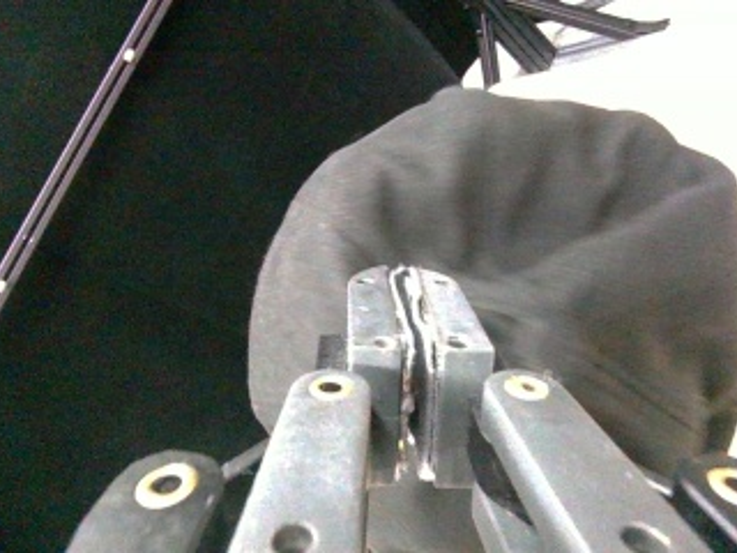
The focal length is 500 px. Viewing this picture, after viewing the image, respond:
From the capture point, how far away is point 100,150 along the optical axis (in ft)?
3.379

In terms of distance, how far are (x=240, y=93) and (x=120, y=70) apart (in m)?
0.260

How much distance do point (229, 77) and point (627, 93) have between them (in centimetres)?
89.2

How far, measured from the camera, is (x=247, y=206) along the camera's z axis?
1.220 metres

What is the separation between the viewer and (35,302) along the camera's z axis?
1.021 meters

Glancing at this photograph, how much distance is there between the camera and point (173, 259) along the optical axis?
3.778 feet

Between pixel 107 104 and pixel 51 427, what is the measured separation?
0.714 meters

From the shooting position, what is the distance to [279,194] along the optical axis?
1.258m

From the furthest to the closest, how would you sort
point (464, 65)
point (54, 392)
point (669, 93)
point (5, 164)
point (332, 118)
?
point (464, 65)
point (332, 118)
point (54, 392)
point (5, 164)
point (669, 93)

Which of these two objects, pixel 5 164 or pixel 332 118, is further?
pixel 332 118

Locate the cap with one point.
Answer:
[583, 231]

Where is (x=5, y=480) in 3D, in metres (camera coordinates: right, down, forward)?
(-0.793, 0.446, 1.063)

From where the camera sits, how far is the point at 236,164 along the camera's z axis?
46.74 inches

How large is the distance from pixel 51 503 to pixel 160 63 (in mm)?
1024

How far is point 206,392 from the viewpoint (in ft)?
4.114

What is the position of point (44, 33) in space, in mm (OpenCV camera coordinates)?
(-624, -469, 939)

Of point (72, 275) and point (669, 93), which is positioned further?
point (72, 275)

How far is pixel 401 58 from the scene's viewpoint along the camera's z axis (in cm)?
137.8
